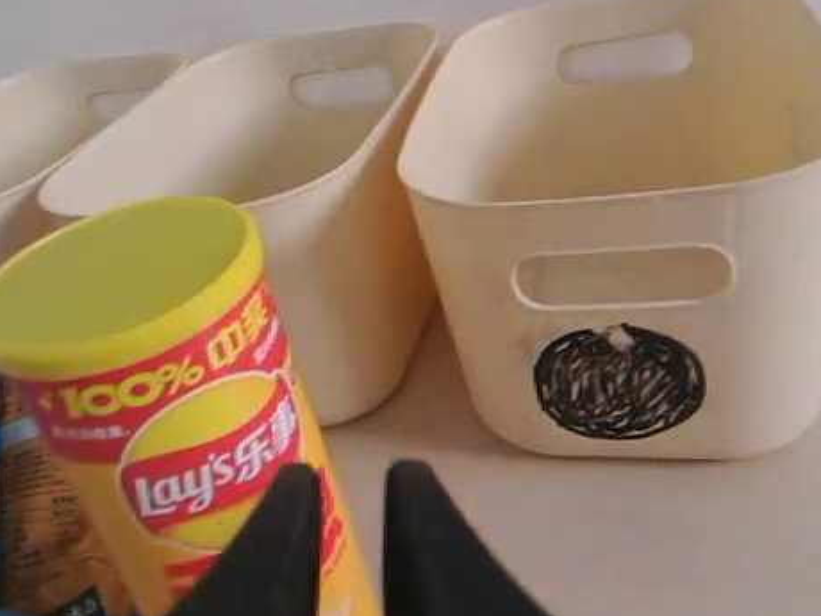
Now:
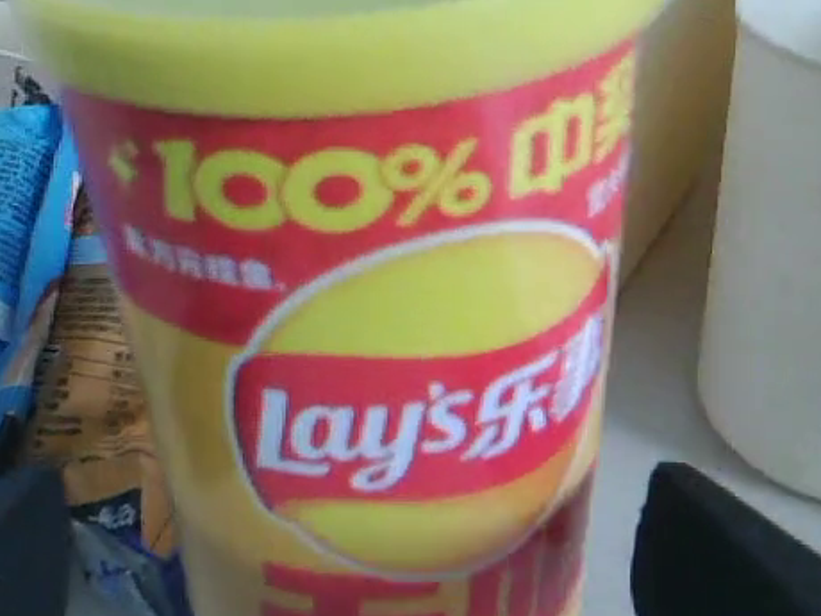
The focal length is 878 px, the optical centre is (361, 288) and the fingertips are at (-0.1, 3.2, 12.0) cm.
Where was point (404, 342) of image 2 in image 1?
[189, 440]
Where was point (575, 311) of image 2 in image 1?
[268, 403]
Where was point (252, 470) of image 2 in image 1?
[141, 519]
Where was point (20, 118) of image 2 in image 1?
out of view
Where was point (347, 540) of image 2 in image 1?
[198, 539]
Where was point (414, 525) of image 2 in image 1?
[226, 521]
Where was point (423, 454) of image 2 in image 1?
[217, 486]
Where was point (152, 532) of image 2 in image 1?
[112, 609]
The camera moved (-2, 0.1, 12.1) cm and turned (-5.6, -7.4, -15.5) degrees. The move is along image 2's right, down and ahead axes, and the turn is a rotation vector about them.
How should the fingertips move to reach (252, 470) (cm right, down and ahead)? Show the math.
In image 1: (141, 519)
Lens distortion: small
With the camera's turn undone = (141, 519) rotated by (5.6, 7.4, 15.5) degrees = (220, 376)
Shift in y = 376 - 470 = -94 px
Pixels from centre = 376 - 288 = 88 px
Depth = (focal length × move down - pixels from centre × move ahead) / shift = (878 × 0.1 - 88 × 12.1) / (-94) = (87.8 - 1064.8) / (-94) = -977 / (-94) = 10.4 cm
Right of the camera = (x - centre x) × depth / focal length = (252 - 361) × 10.4 / 878 = -1.3 cm
Down from the camera = (y - centre y) × depth / focal length = (470 - 288) × 10.4 / 878 = 2.2 cm
From the fingertips = (right, down, depth) - fingertips = (-1.3, 2.2, 10.4) - (-0.1, 3.2, 12.0) = (-1.2, -1.0, -1.6) cm
Between the fingers? maybe
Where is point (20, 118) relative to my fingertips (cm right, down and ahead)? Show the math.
In image 1: out of view, so can't triangulate
Estimated depth ≈ 27.1 cm
Right of the camera = (x - centre x) × depth / focal length = (20 - 361) × 27.1 / 878 = -10.5 cm
Down from the camera = (y - centre y) × depth / focal length = (118 - 288) × 27.1 / 878 = -5.2 cm
From the fingertips = (right, down, depth) - fingertips = (-10.5, -5.2, 27.1) - (-0.1, 3.2, 12.0) = (-10.4, -8.4, 15.1) cm
Between the fingers? no
